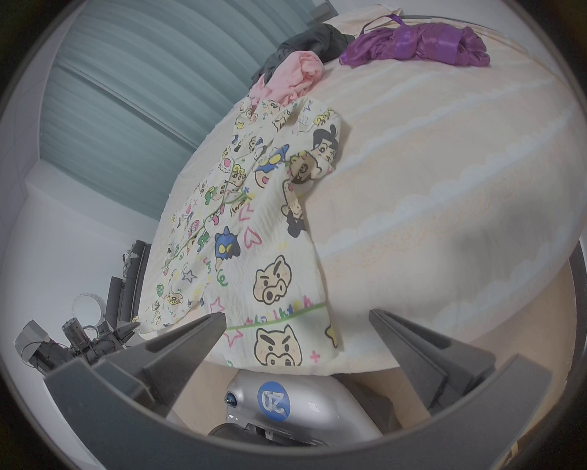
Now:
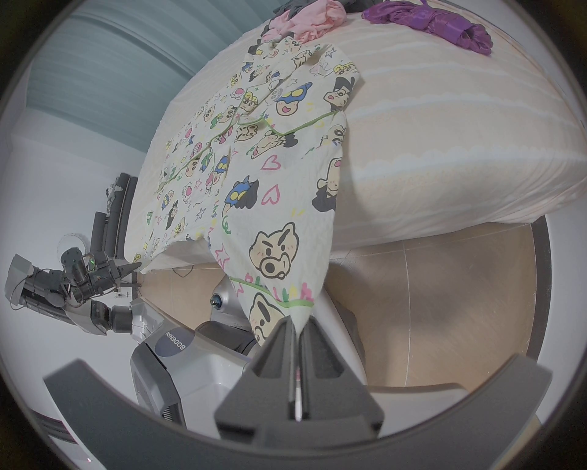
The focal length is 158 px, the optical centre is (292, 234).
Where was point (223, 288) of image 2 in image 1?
[237, 385]
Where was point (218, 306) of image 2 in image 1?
[234, 404]
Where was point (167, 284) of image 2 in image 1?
hidden
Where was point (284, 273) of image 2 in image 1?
moved
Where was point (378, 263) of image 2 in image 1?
hidden
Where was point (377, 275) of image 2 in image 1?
hidden
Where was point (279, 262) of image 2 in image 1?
moved
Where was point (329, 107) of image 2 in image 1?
moved
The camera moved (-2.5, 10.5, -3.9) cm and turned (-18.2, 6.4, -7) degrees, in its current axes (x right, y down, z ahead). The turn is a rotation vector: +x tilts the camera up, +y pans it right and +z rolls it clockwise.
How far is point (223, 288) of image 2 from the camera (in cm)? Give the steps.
In image 1: (237, 385)
Lens distortion: too large to triangulate
Depth: about 43.4 cm
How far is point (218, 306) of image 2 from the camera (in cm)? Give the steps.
In image 1: (234, 404)
Lens distortion: too large to triangulate
Depth: about 42.1 cm
